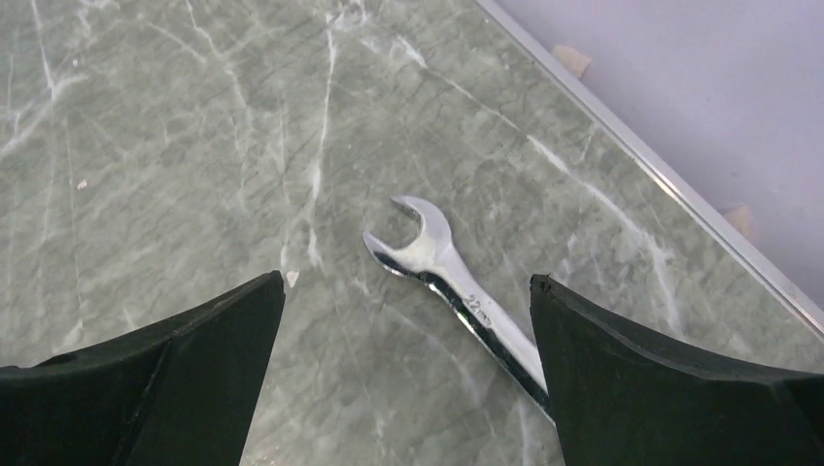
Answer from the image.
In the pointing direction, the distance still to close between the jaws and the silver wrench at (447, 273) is 3.9 centimeters.
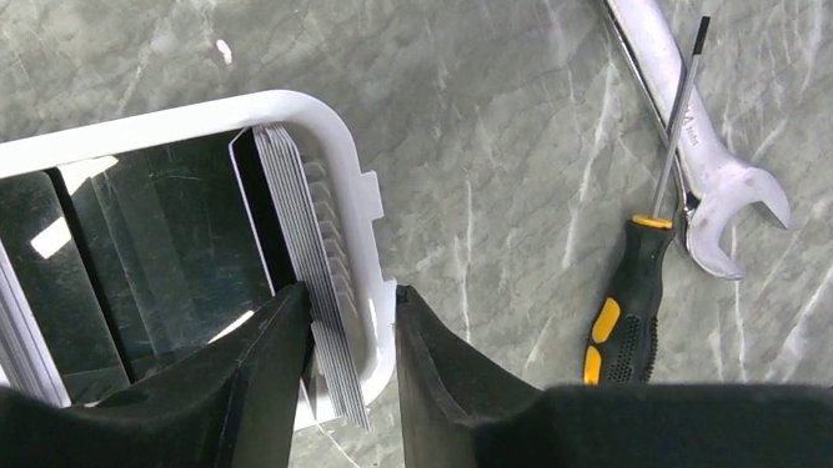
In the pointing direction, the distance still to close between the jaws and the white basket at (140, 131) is 4.9 centimeters.
